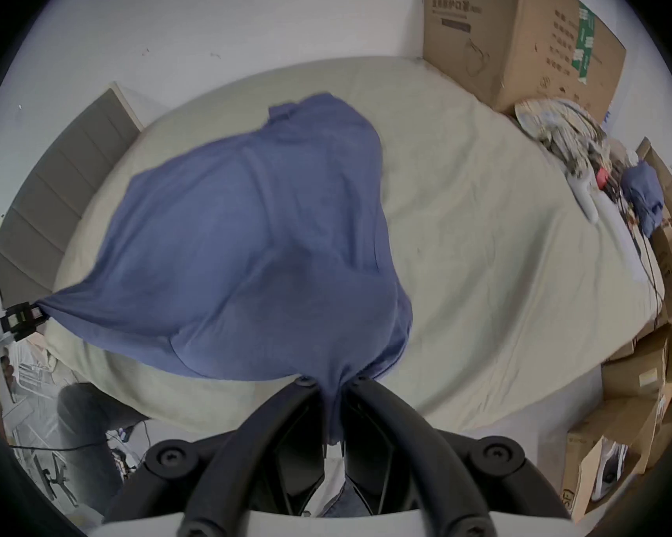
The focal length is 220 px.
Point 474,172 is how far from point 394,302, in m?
about 0.26 meters
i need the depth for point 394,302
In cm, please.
about 21 centimeters
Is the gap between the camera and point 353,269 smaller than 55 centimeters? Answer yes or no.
yes
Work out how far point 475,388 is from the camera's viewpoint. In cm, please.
about 17 centimeters
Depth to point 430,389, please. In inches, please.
about 7 inches
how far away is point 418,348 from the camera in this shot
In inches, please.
about 8 inches
